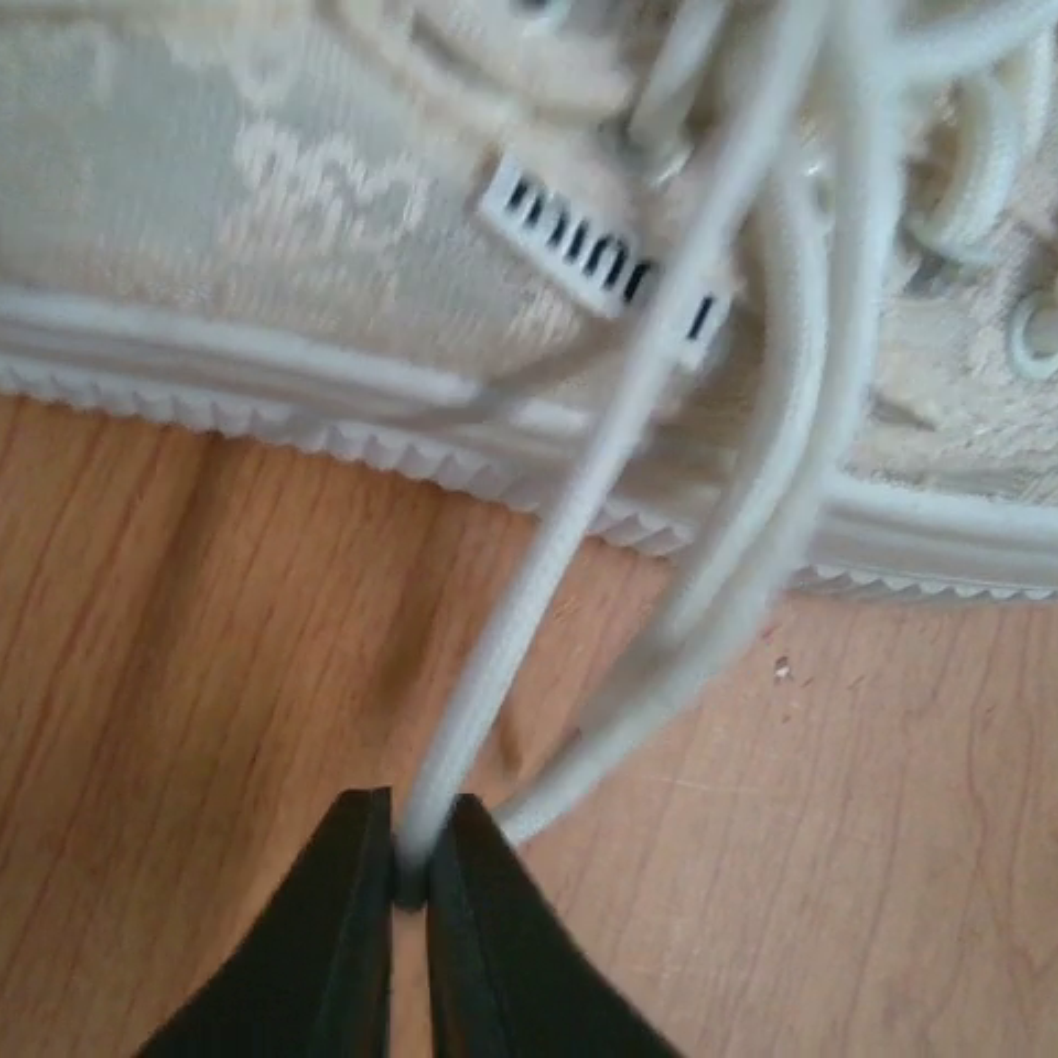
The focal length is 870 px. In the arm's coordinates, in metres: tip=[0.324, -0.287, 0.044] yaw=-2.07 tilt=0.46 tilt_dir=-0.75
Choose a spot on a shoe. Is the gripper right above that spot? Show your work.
Shoe: at (732, 281)
Where the gripper would land: (410, 844)
Error right in the picture ~ 0.025 m
Error up in the picture ~ 0.056 m
Picture right, in the arm's axes = (cos(yaw), sin(yaw)) = (cos(-2.07), sin(-2.07)) = (-0.479, -0.878)
Picture up, in the arm's axes = (-sin(yaw), cos(yaw)) = (0.878, -0.479)
Move = error right * picture right + error up * picture up = 0.025 * (-0.479, -0.878) + 0.056 * (0.878, -0.479) = (0.037, -0.049) m
Goal = tip + move = (0.324, -0.287) + (0.037, -0.049) = (0.361, -0.336) m
Distance to move = sqrt(0.037**2 + (-0.049)**2) = 0.061 m
Lined up (within 0.02 m)? 0.061 >= 0.02, so no
